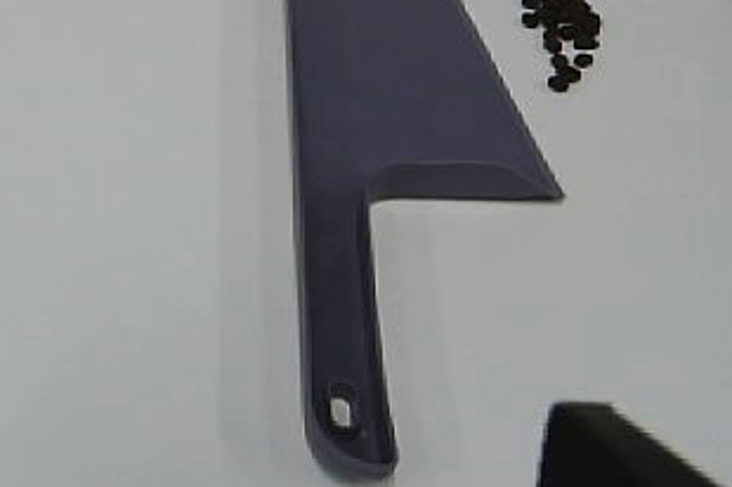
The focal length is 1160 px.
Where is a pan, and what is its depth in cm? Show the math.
Location: (400, 117)
Edge pixels: (295, 190), (552, 179)
Size in pixels = sqrt((552 - 295)^2 + (190 - 179)^2) = 257 px
True size ≈ 10.6 cm
Distance from the camera = focal length * true size / size in pixels = 1160 * 10.6 / 257 = 47.8 cm
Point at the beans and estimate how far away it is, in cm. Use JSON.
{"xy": [563, 29], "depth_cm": 53.7}
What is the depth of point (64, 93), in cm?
51.0
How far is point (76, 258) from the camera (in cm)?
45.0
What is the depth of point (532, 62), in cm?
52.6
